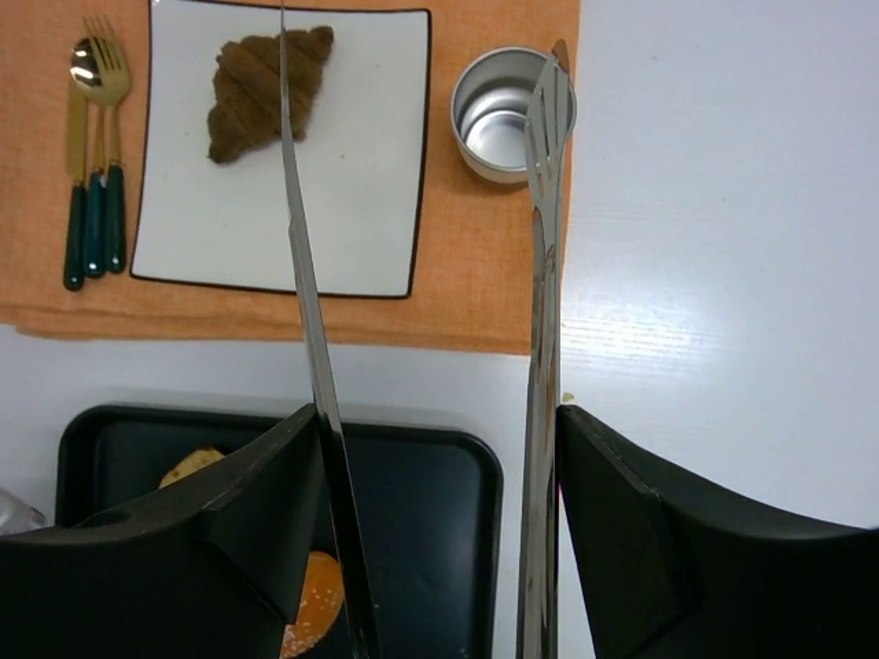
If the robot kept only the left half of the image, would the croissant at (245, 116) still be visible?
Yes.
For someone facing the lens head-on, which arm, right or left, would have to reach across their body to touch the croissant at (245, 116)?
Left.
